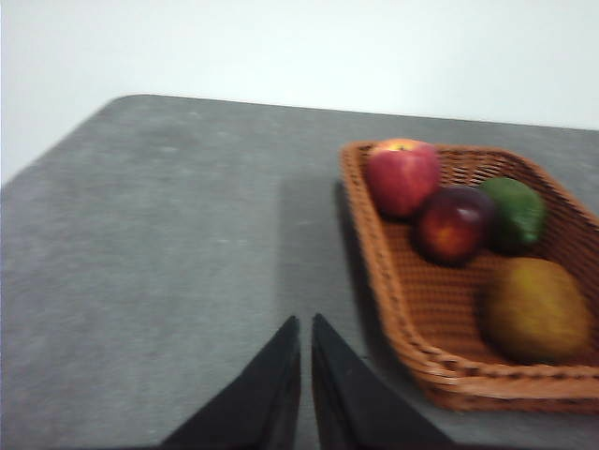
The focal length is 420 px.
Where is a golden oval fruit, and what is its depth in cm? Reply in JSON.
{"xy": [539, 309], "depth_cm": 25.7}
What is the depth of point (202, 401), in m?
0.245
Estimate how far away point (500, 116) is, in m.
0.743
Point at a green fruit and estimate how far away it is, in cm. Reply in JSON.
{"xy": [516, 211], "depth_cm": 35.2}
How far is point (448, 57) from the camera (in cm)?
68.5
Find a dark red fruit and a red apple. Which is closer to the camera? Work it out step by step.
Dark red fruit: at (453, 223), depth ≈ 33.0 cm
Red apple: at (403, 175), depth ≈ 37.3 cm
Depths: 33.0 < 37.3
Closer to the camera: dark red fruit
